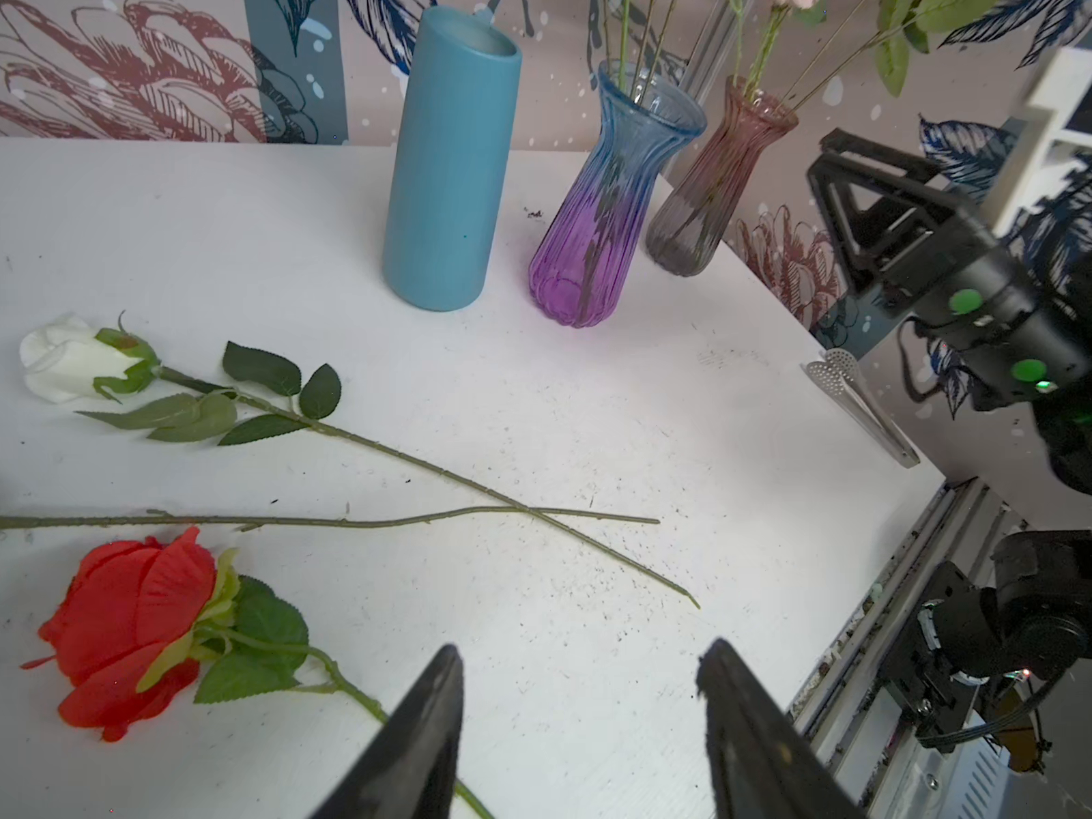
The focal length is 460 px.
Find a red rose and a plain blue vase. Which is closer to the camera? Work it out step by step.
Red rose: pixel (142, 587), depth ≈ 22.1 cm
Plain blue vase: pixel (456, 129), depth ≈ 33.8 cm
Comparison: 22.1 < 33.8
Answer: red rose
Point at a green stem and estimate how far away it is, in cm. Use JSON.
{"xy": [169, 373], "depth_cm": 32.9}
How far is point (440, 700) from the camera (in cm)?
7.7
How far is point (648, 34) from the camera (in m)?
0.708
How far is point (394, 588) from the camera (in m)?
0.307
